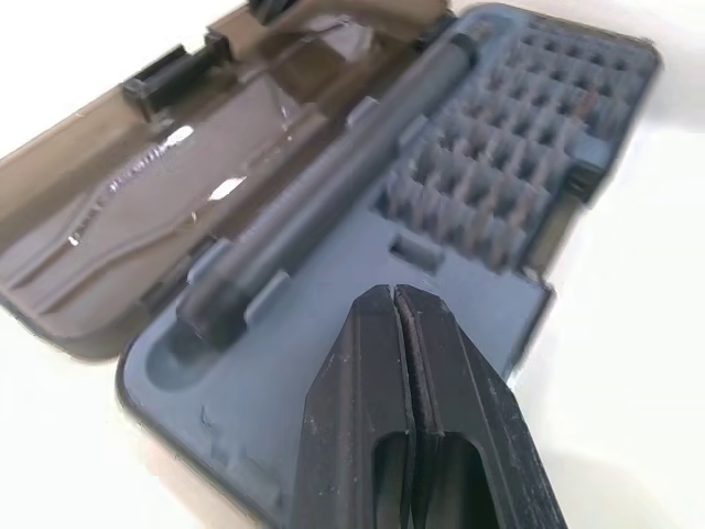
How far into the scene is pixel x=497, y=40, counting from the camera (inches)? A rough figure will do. 6 in
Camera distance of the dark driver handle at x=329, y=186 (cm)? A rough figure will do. 12 cm
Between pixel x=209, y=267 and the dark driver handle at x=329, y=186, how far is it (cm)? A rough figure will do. 4 cm
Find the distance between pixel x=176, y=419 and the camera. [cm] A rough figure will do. 9 cm
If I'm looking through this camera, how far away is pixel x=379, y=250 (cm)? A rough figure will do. 12 cm
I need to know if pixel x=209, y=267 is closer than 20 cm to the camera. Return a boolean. true
